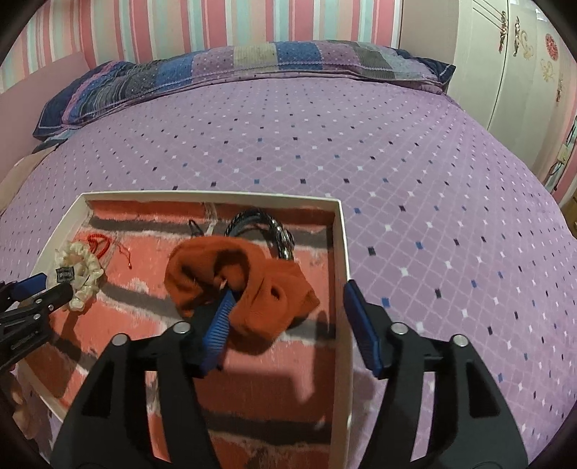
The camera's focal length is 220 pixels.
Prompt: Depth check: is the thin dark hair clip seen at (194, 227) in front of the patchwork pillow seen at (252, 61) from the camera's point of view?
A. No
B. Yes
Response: B

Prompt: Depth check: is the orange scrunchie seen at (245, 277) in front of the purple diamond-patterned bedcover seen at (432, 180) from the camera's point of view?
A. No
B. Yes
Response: B

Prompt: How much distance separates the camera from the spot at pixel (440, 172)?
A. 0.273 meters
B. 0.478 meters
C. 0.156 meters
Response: A

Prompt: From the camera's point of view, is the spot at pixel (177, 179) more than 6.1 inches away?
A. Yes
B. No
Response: A

